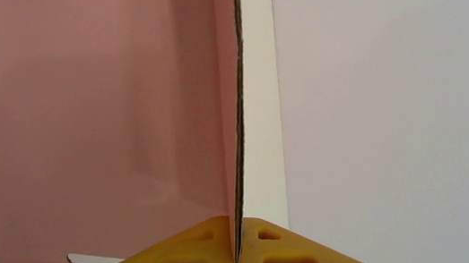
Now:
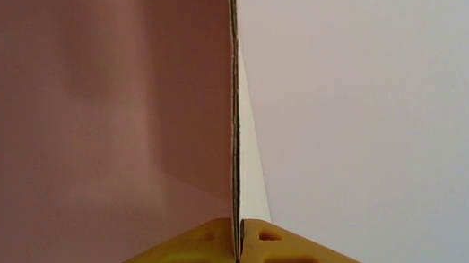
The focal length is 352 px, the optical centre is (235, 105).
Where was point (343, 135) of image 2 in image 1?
[380, 196]
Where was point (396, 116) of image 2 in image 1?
[444, 183]
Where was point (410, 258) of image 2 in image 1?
out of view
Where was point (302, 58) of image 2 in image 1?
[341, 106]
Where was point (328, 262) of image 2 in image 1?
on the gripper
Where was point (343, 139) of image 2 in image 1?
[379, 200]
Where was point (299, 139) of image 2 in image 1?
[330, 194]
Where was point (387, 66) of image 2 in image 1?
[437, 125]
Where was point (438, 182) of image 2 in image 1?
out of view
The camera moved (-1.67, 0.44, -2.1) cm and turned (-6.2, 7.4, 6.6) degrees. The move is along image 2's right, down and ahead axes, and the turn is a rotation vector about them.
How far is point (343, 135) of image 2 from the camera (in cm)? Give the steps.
Match in image 1: (380, 196)
Lens distortion: small
Without the rotation = (380, 196) rotated by (6.2, -7.4, -6.6) degrees = (334, 140)
Disparity in x = 334 - 343 = -9 px, too small to triangulate
Depth by eye ~ 44.8 cm
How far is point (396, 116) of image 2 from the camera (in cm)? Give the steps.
Match in image 1: (444, 183)
Lens distortion: small
Without the rotation = (444, 183) rotated by (6.2, -7.4, -6.6) degrees = (389, 120)
Disparity in x = 389 - 396 = -7 px, too small to triangulate
Depth by eye ~ 42.0 cm
